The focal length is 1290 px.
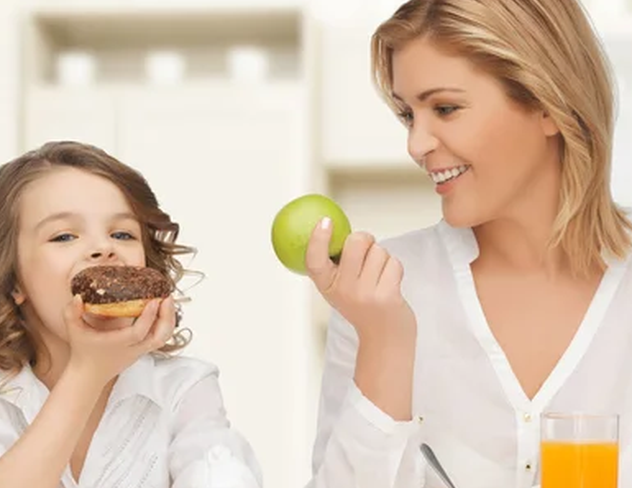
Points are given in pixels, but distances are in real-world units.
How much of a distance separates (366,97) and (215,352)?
90cm

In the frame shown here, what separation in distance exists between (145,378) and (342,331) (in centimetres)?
28

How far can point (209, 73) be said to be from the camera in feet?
13.8

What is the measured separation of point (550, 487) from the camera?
1139 millimetres

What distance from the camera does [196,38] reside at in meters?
4.16

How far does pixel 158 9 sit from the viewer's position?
3.91 m

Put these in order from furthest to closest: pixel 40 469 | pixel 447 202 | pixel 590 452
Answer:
pixel 447 202 → pixel 40 469 → pixel 590 452

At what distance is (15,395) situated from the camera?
161 cm

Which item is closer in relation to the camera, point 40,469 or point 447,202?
point 40,469

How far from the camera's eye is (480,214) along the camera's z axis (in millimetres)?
1677

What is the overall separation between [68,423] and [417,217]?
286cm

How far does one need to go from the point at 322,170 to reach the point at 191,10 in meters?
0.63

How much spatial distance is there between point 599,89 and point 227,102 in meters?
2.24

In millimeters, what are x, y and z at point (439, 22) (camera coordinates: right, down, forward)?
(160, -287, 1678)

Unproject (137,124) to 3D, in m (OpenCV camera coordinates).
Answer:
(-0.54, -0.36, 3.91)

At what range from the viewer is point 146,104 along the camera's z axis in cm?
391

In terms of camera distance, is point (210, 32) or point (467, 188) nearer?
point (467, 188)

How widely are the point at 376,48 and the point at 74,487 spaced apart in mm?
728

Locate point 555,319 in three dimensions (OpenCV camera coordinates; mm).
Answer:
(327, 103, 1758)

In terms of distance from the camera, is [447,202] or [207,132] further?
[207,132]

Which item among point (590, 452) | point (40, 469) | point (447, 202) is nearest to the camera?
point (590, 452)

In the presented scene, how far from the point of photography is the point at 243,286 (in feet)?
12.7

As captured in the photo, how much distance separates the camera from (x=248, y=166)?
12.7 feet
